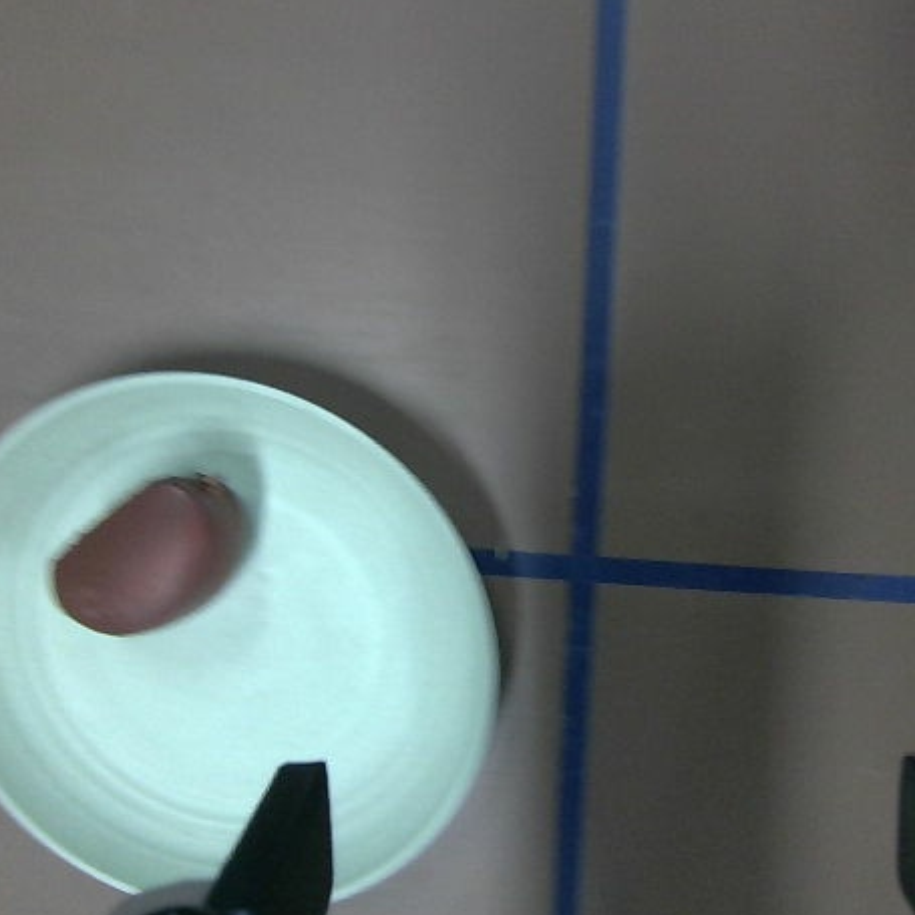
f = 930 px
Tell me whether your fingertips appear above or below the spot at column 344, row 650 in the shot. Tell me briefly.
In the shot, the fingertips are below the spot at column 344, row 650.
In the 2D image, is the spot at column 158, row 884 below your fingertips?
Yes.
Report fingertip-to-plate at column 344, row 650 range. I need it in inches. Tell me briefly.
It's 8.1 in.
